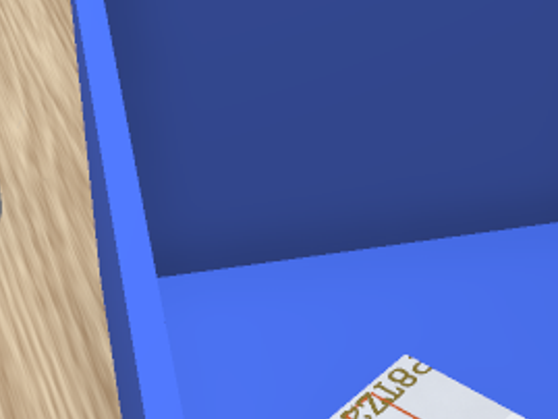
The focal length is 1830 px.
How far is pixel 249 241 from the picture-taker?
1.00 meters

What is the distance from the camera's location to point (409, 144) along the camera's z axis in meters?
0.98

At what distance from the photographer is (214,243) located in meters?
0.99

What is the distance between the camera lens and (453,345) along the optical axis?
950 millimetres

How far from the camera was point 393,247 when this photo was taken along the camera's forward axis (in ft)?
3.33

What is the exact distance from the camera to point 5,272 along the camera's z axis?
101.4 cm

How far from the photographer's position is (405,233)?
39.91 inches
